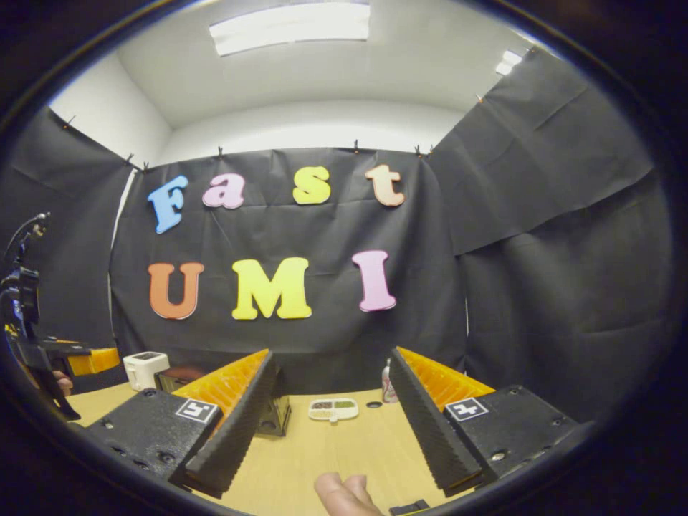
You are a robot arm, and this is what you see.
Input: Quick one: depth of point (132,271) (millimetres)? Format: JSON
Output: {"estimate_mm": 827}
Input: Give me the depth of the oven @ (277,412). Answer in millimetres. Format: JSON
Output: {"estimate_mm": 430}
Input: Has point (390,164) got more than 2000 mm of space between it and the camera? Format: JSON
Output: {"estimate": false}
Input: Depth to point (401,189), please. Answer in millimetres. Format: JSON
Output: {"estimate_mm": 1218}
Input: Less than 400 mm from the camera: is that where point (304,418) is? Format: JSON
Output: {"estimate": false}
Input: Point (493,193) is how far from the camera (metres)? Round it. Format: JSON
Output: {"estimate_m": 0.80}
